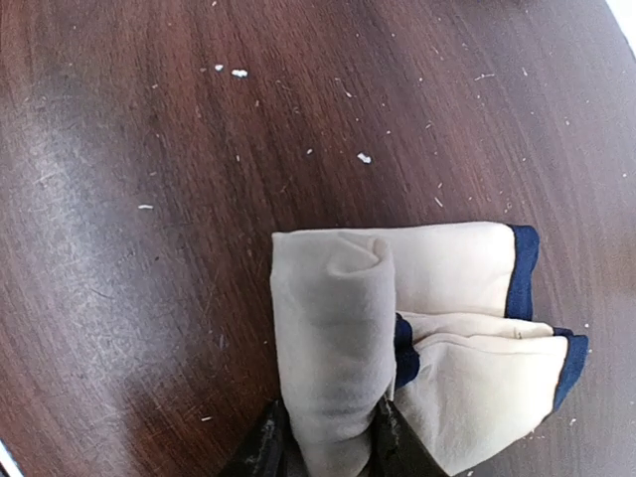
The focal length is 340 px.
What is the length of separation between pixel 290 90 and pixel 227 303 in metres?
0.070

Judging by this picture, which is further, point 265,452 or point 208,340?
point 208,340

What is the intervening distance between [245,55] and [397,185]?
0.069 m

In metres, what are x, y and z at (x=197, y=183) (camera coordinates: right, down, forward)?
(-0.036, -0.015, 0.092)

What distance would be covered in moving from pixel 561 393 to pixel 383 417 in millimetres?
97

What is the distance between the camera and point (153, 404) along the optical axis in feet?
0.268

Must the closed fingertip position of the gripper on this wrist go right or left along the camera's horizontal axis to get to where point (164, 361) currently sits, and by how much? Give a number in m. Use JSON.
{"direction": "left", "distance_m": 0.047}

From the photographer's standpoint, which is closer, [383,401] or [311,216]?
[383,401]

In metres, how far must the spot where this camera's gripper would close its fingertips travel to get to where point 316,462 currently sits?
0.018

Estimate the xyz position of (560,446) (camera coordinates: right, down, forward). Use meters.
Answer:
(0.157, 0.139, 0.153)

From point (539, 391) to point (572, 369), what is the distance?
0.023 metres

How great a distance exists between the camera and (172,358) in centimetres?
8.5

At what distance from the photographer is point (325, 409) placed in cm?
7.3

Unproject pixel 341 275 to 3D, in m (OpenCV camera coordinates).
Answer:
(0.004, 0.008, 0.070)

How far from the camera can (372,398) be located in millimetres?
74

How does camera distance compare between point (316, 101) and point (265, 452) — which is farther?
point (316, 101)

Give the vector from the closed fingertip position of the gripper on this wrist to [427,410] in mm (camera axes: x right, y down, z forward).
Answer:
(32, 2, 3)

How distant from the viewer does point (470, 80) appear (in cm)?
13.6

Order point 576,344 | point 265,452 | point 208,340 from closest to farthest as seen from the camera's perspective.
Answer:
point 265,452
point 208,340
point 576,344

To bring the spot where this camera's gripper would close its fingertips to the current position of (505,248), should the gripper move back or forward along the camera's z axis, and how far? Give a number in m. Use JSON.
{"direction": "forward", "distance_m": 0.026}

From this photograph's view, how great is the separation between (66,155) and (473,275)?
141mm

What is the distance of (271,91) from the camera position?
10.2 centimetres

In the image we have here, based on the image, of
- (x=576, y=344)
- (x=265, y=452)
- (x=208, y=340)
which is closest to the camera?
(x=265, y=452)

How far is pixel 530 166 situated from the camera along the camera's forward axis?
0.147 metres

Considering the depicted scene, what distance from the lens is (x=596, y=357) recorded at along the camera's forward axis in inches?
6.71

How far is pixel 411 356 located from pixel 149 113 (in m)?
0.107

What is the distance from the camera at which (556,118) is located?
0.540ft
